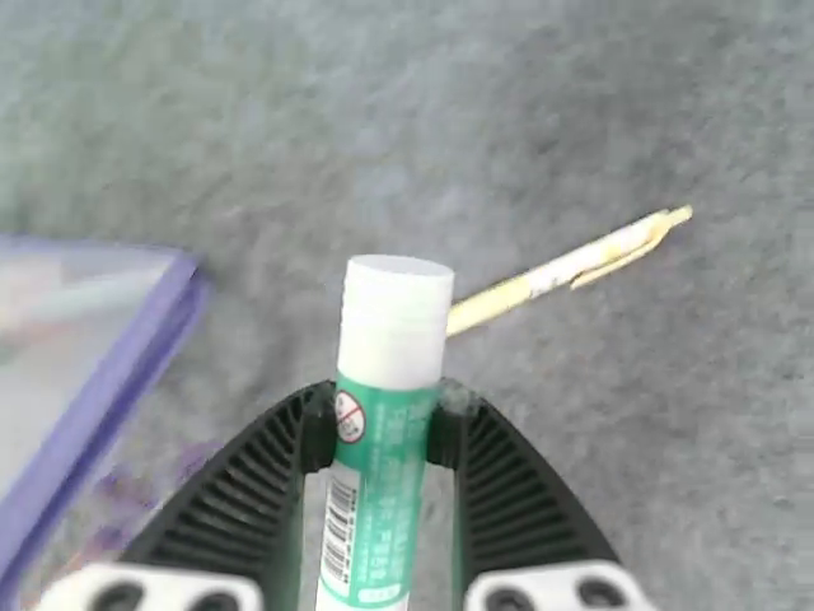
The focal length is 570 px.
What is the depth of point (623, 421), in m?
0.267
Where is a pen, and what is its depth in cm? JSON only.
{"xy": [606, 255], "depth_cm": 25.9}
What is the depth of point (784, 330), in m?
0.260
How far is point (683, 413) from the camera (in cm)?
26.5
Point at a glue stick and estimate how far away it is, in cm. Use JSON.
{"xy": [397, 299], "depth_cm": 11.4}
